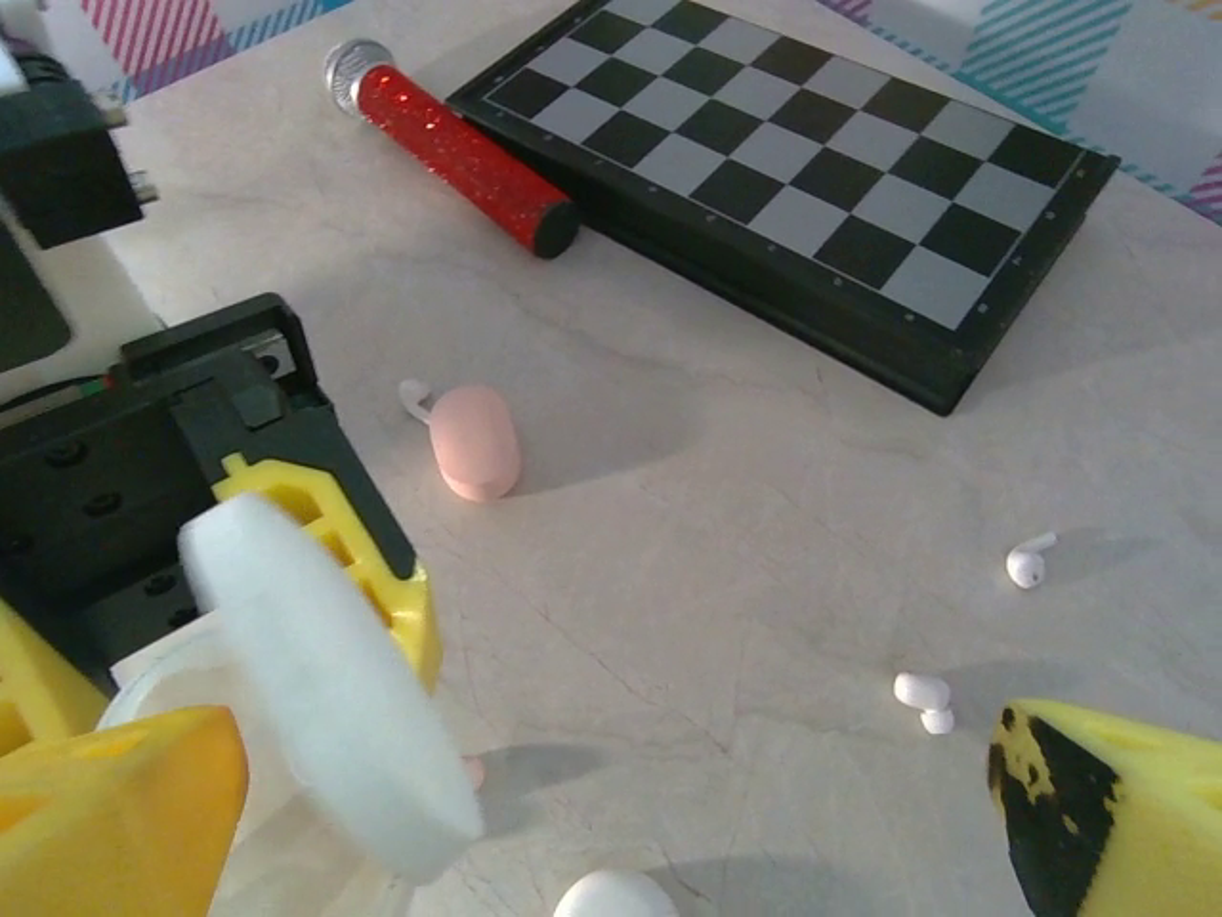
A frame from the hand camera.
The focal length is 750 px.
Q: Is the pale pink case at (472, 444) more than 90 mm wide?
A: No
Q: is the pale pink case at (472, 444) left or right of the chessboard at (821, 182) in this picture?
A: Left
